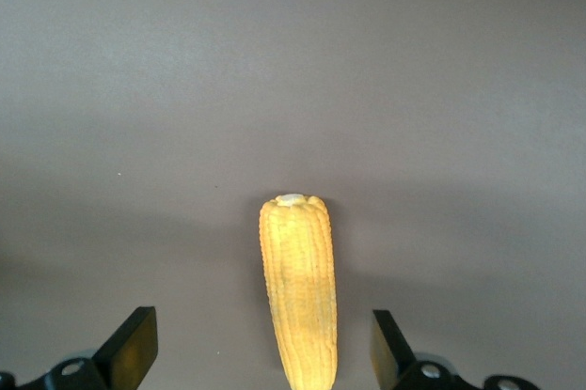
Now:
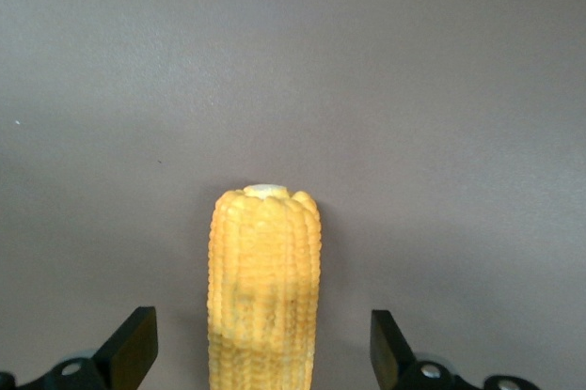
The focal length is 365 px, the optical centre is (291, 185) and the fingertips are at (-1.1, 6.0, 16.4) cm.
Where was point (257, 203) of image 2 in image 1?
[286, 210]
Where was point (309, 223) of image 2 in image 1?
[320, 216]
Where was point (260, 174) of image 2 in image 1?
[285, 185]
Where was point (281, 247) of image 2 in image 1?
[305, 235]
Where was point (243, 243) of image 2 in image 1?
[281, 236]
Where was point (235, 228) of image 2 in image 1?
[275, 227]
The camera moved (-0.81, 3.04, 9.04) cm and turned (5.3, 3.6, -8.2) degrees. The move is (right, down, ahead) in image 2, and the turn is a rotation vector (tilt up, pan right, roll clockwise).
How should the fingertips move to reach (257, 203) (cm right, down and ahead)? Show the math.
In image 1: (286, 210)
Lens distortion: small
Corrected for the turn = (286, 210) rotated by (-5.3, -3.6, 8.2) degrees = (257, 242)
Shift in y = 242 − 203 = 39 px
Pixels from centre = 242 − 185 = 57 px
Depth = (focal length × move down − pixels from centre × move ahead) / shift = (365 × 3.04 − 57 × 9.04) / 39 = (1109.6 − 515.28) / 39 = 594.32 / 39 = 15.2 cm
Right of the camera = (x − centre x) × depth / focal length = (257 − 291) × 15.2 / 365 = -1.4 cm
Down from the camera = (y − centre y) × depth / focal length = (203 − 185) × 15.2 / 365 = 0.7 cm
Offset = (right, down, depth) − fingertips = (-1.4, 0.7, 15.2) − (-1.1, 6.0, 16.4) = (-0.3, -5.3, -1.2) cm
Would the fingertips close on that exact spot? no
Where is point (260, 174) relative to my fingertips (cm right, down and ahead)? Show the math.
In image 1: (285, 185)
Lens distortion: small
Corrected for the turn = (285, 185) rotated by (-5.3, -3.6, 8.2) degrees = (260, 216)
Shift in y = 216 − 174 = 42 px
Pixels from centre = 216 − 185 = 31 px
Depth = (focal length × move down − pixels from centre × move ahead) / shift = (365 × 3.04 − 31 × 9.04) / 42 = (1109.6 − 280.24) / 42 = 829.36 / 42 = 19.7 cm
Right of the camera = (x − centre x) × depth / focal length = (260 − 291) × 19.7 / 365 = -1.7 cm
Down from the camera = (y − centre y) × depth / focal length = (174 − 185) × 19.7 / 365 = -0.6 cm
Offset = (right, down, depth) − fingertips = (-1.7, -0.6, 19.7) − (-1.1, 6.0, 16.4) = (-0.6, -6.6, 3.3) cm
Would the fingertips close on that exact spot? no
